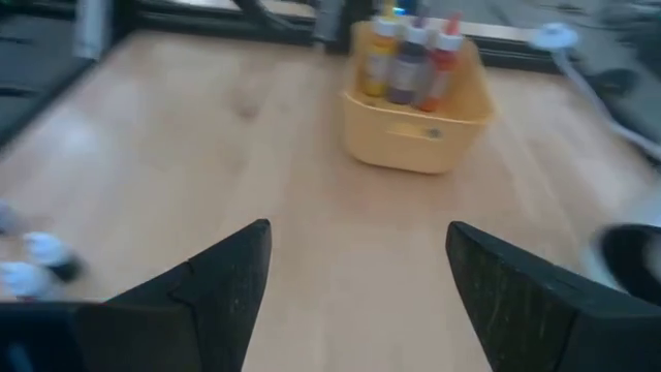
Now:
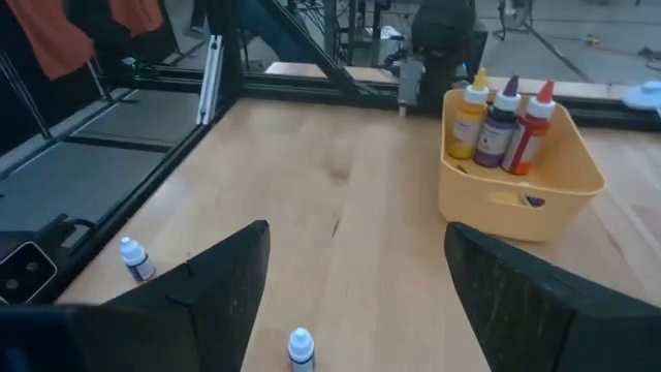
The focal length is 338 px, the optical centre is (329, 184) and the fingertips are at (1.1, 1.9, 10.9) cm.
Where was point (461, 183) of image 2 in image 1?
[363, 116]
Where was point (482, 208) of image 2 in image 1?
[388, 142]
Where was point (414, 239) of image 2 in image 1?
[322, 177]
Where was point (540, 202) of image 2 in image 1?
[439, 132]
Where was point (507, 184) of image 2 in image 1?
[409, 115]
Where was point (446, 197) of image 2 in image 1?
[352, 132]
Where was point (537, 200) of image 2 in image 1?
[437, 132]
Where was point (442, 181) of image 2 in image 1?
[348, 115]
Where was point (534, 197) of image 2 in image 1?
[433, 129]
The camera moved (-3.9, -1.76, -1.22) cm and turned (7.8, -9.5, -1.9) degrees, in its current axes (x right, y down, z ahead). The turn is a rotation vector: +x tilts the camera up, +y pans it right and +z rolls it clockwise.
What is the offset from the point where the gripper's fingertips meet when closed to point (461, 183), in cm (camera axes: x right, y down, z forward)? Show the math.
Same point in image 1: (363, 116)
Lens distortion: small
Corrected for the turn = (363, 116) rotated by (-7.8, 9.5, 1.9) degrees = (422, 164)
Disparity in x = 422 - 461 = -39 px
Pixels from centre = 422 - 329 = 93 px
Depth = (focal length * move right - pixels from centre * move ahead) / disparity = (338 * (-3.9) - 93 * (-1.22)) / (-39) = (-1318.2 - (-113.46)) / (-39) = -1204.74 / (-39) = 30.9 cm
Right of the camera = (x - centre x) * depth / focal length = (461 - 329) * 30.9 / 338 = 12.1 cm
Down from the camera = (y - centre y) * depth / focal length = (183 - 184) * 30.9 / 338 = -0.1 cm
Offset = (right, down, depth) - fingertips = (12.1, -0.1, 30.9) - (1.1, 1.9, 10.9) = (11.0, -2.0, 20.0) cm
Would closing now pinch that exact spot? no
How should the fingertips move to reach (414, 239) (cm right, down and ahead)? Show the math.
Same point in image 1: (322, 177)
Lens distortion: small
Corrected for the turn = (322, 177) rotated by (-7.8, 9.5, 1.9) degrees = (378, 224)
Disparity in x = 378 - 414 = -36 px
Pixels from centre = 378 - 329 = 49 px
Depth = (focal length * move right - pixels from centre * move ahead) / disparity = (338 * (-3.9) - 49 * (-1.22)) / (-36) = (-1318.2 - (-59.78)) / (-36) = -1258.42 / (-36) = 35.0 cm
Right of the camera = (x - centre x) * depth / focal length = (414 - 329) * 35.0 / 338 = 8.8 cm
Down from the camera = (y - centre y) * depth / focal length = (239 - 184) * 35.0 / 338 = 5.7 cm
Offset = (right, down, depth) - fingertips = (8.8, 5.7, 35.0) - (1.1, 1.9, 10.9) = (7.7, 3.8, 24.1) cm
Would closing now pinch that exact spot? no
